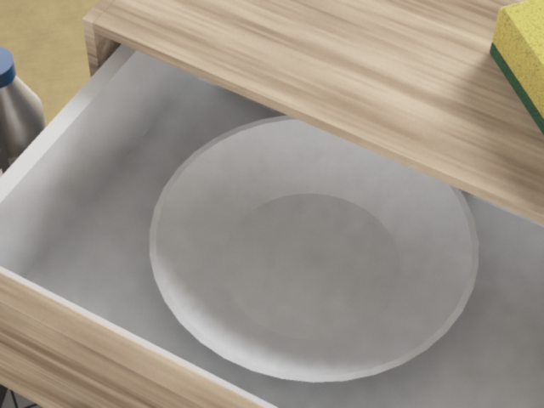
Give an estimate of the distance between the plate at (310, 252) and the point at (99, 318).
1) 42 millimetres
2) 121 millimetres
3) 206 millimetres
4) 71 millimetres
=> 2)
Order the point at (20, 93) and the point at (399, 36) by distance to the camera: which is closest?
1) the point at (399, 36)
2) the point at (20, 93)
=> 1)
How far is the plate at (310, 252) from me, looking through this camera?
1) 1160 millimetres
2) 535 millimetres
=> 2)
